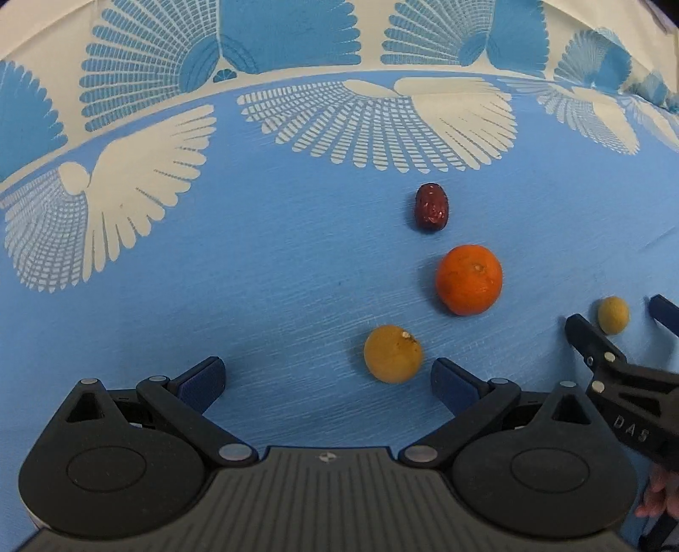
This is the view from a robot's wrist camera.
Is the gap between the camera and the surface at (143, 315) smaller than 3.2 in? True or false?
false
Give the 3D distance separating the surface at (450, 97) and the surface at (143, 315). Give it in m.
0.315
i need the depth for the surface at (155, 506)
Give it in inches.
1.5
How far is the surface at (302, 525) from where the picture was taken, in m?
0.041
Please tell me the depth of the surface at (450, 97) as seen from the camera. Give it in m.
0.251
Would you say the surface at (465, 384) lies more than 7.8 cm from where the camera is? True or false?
true
